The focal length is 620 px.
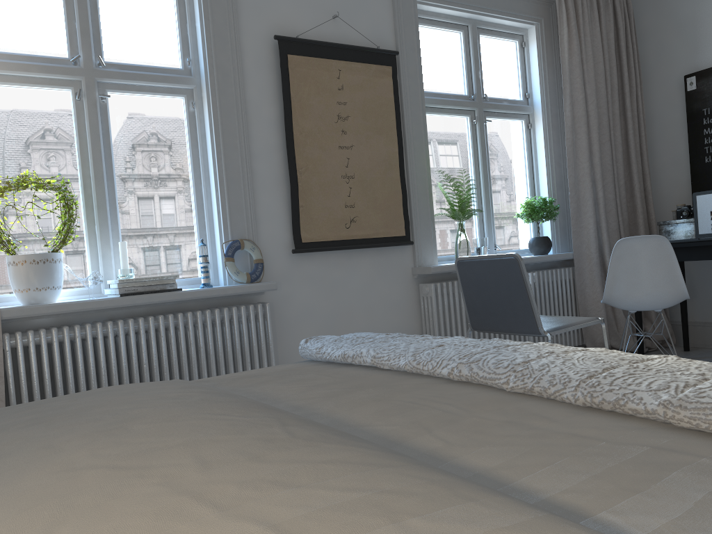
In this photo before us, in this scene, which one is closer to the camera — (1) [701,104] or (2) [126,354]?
(2) [126,354]

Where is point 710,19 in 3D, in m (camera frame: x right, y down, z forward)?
(2.39, -1.75, 4.16)

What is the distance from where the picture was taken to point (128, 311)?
2.82 metres

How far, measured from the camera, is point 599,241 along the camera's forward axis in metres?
4.25

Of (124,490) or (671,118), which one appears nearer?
(124,490)

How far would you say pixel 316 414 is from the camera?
1099mm

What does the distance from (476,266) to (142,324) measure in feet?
4.99

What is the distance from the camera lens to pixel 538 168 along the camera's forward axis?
4.37m

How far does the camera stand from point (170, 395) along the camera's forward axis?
3.52 feet

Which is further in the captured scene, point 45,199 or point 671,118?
point 671,118

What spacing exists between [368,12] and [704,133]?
2.45 meters

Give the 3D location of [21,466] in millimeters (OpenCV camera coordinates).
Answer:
(-403, 227, 743)

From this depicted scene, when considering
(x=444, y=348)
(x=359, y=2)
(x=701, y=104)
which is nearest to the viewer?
(x=444, y=348)

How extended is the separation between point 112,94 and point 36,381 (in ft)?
4.47

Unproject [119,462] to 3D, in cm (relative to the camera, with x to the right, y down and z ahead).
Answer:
(-27, 21, 70)

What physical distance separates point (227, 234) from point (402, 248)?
3.58 ft

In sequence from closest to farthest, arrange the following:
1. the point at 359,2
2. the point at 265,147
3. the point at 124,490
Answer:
the point at 124,490
the point at 265,147
the point at 359,2

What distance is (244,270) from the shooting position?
310cm

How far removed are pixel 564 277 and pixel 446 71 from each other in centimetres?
158

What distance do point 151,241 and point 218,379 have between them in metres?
1.61

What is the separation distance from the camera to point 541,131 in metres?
4.32

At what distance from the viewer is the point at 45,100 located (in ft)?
9.09

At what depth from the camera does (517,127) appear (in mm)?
4354
